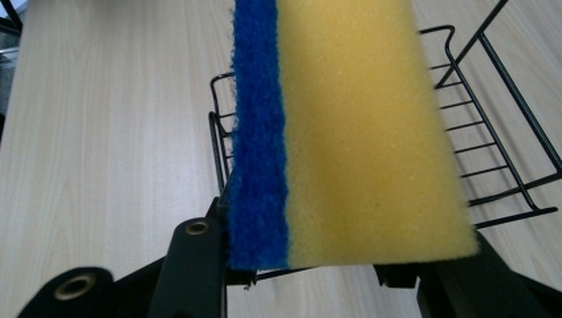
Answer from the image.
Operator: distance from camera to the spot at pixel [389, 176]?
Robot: Roughly 6.1 cm.
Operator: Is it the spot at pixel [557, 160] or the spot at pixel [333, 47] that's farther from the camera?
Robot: The spot at pixel [557, 160].
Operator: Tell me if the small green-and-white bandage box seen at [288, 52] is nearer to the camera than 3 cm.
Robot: Not in frame.
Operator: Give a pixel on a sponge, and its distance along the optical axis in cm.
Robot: [345, 133], 6.4 cm
